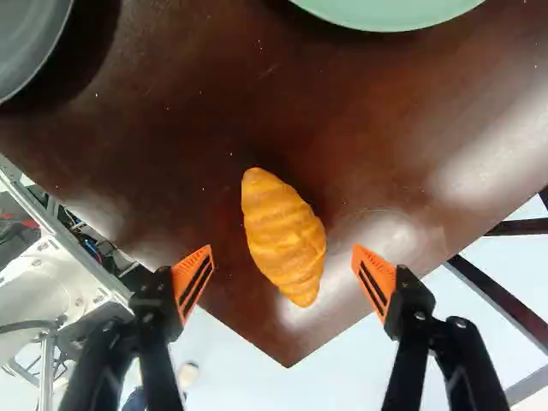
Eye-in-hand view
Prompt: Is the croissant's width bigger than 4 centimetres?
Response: Yes

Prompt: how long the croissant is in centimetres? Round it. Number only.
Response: 10

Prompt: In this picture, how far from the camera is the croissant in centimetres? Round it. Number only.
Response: 16

